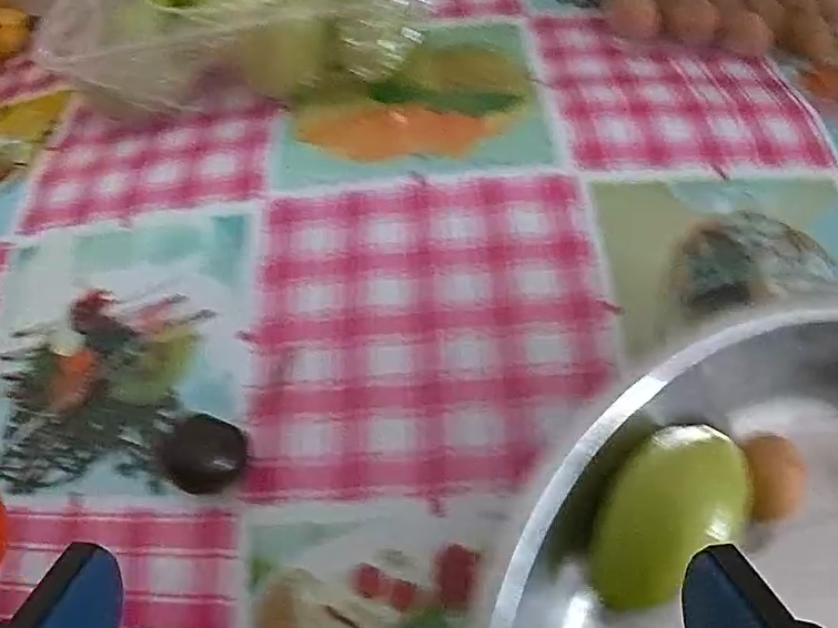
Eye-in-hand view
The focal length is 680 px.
Question: How far should the jaws open to grab the dark cherry at pixel [200, 453]? Give it in centimetres.
Answer: 2.7

Question: Tell me the distance from the camera to the dark cherry at pixel [200, 453]. Give it in centimetres.
Answer: 20.1

